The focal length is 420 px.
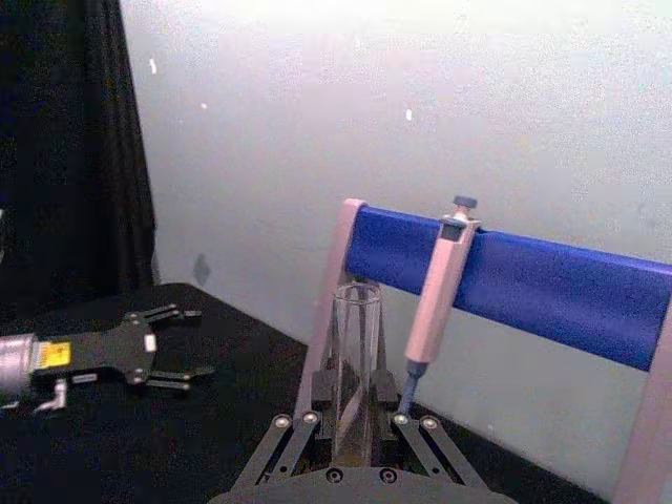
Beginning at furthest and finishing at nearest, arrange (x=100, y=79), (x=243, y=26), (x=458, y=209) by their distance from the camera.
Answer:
1. (x=100, y=79)
2. (x=243, y=26)
3. (x=458, y=209)

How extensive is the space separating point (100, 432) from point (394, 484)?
0.478 m

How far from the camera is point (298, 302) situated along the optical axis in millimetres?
680

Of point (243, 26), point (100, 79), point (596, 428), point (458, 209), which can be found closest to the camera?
point (458, 209)

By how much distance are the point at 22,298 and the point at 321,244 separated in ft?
2.270

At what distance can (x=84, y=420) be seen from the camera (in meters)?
0.477

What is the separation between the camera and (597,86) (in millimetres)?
349

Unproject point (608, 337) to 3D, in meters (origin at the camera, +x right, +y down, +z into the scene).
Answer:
(0.180, 0.056, 0.268)

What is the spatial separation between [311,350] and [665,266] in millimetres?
304

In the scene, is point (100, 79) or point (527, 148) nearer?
point (527, 148)

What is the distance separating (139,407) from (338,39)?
52.3 cm

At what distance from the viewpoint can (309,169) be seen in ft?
1.975

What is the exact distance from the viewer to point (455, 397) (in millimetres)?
505

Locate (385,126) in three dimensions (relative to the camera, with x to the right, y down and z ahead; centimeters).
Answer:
(6.3, -15.2, 49.9)

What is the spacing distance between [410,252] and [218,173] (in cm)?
49.9

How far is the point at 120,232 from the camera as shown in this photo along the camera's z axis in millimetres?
931

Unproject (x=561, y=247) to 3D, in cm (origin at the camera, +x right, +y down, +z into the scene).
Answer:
(16.4, -0.4, 29.6)

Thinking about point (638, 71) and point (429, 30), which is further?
point (429, 30)

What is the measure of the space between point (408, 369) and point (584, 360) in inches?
7.65

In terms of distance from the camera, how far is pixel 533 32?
1.224 ft

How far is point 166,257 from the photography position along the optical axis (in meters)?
0.973

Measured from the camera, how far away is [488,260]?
1.067ft

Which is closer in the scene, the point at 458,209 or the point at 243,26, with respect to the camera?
the point at 458,209
